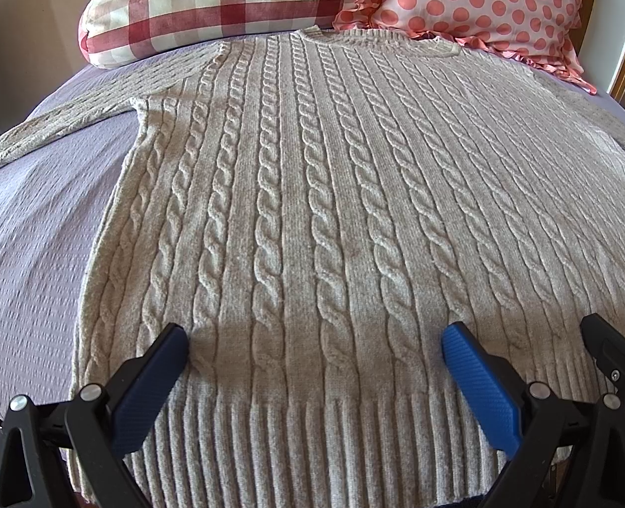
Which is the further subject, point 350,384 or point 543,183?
point 543,183

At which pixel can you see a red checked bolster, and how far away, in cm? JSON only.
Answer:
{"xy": [218, 0], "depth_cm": 27.6}

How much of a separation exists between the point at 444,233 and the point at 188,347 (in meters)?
0.12

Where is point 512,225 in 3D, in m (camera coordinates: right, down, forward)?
(0.109, -0.015, 0.140)

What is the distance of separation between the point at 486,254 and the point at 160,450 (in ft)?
0.54

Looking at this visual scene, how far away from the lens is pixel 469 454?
8.3cm

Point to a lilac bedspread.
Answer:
[19, 243]

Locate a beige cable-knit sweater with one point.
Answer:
[318,217]

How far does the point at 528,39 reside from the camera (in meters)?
0.32

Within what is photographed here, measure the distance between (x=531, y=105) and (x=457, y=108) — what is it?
126 mm

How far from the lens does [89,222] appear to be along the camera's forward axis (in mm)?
155

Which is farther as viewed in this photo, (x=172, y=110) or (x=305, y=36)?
(x=305, y=36)

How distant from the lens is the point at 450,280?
124 mm

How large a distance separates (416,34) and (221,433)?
48.1cm

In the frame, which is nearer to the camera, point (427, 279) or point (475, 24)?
point (427, 279)

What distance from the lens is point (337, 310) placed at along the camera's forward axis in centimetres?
11.8

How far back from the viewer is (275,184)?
0.518ft

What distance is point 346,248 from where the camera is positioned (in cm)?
13.5

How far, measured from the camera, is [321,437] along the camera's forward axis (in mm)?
92

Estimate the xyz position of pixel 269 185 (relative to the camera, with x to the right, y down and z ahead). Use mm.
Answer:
(-23, -36, 157)
